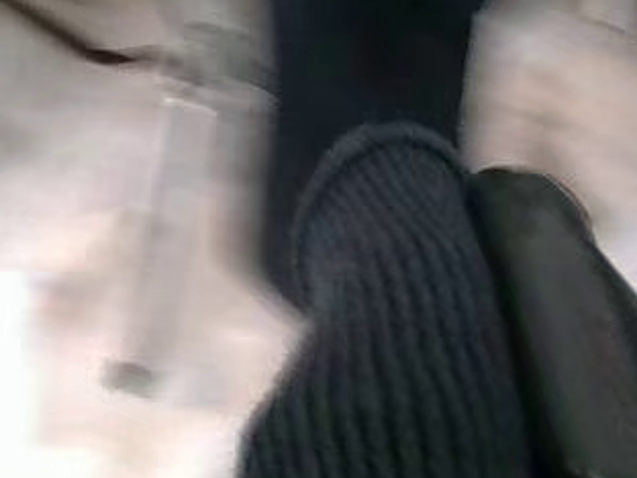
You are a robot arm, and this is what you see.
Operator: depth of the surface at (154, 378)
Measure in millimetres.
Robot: 921 mm.
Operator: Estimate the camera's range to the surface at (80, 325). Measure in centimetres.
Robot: 98 cm.
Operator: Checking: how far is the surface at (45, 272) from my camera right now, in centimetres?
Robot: 105 cm.
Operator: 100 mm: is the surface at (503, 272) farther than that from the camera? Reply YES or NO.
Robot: NO.
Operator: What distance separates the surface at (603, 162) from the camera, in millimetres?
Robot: 1007 mm.
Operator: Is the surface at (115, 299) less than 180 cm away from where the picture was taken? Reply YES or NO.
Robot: YES.
